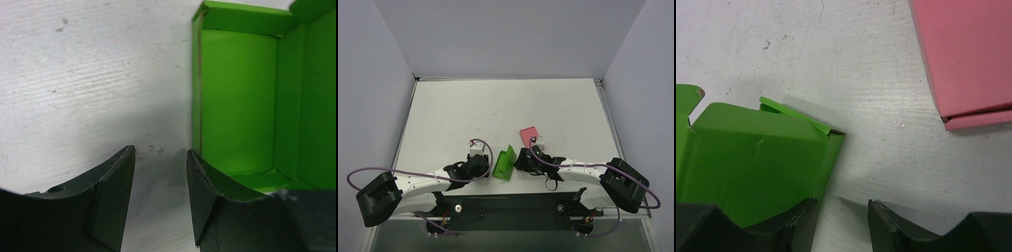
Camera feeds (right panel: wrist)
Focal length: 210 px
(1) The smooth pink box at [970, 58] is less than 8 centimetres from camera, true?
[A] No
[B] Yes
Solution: A
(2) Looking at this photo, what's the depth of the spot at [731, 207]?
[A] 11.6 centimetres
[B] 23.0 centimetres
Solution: A
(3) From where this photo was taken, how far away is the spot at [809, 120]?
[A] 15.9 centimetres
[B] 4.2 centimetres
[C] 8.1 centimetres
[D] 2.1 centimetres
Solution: A
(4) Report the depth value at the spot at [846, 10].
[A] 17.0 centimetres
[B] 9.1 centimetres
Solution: A
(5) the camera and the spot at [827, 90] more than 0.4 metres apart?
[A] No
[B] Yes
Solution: A
